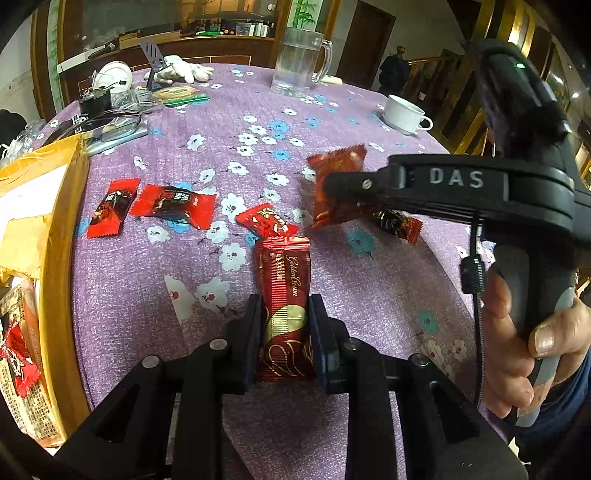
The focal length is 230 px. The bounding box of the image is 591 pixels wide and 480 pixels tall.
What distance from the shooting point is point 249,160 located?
0.722ft

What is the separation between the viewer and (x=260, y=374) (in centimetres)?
10.0

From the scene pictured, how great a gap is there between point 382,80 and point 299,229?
3483 millimetres

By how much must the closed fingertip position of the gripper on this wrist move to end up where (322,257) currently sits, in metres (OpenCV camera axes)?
(0.029, -0.024, 0.035)

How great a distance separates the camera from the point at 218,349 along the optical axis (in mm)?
75

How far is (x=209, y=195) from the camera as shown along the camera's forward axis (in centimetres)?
17.6

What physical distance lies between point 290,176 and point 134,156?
17.1 centimetres

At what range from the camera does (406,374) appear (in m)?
0.063

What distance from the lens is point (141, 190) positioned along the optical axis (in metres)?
0.163

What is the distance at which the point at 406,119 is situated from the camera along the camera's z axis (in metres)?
0.363

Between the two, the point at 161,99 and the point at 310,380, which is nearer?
the point at 310,380

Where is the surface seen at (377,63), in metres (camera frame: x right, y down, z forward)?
(1.844, -3.514, 3.160)

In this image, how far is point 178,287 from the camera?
12.7 cm

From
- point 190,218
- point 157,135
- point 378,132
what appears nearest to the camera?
point 190,218

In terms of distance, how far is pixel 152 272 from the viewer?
13.0 cm

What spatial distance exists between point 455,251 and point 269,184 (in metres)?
0.215

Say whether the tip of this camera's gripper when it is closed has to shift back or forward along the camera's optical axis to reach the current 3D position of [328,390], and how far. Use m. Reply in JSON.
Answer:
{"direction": "back", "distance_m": 0.064}

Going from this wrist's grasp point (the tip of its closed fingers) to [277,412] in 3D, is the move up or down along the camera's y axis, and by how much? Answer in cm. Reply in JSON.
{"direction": "down", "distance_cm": 5.6}

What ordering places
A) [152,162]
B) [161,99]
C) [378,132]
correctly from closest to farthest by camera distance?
[152,162], [161,99], [378,132]

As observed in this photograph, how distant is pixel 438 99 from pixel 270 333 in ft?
11.850

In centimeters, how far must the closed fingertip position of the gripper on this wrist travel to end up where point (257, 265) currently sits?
2.7

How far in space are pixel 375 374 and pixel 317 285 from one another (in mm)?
90

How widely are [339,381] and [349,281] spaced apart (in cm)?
9.7

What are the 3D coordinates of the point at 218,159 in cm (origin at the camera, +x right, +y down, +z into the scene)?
(-6.5, -8.2, 21.0)

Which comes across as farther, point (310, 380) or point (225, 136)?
point (225, 136)

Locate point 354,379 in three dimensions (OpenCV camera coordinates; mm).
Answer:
(24, 46, 64)

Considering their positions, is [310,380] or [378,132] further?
[378,132]
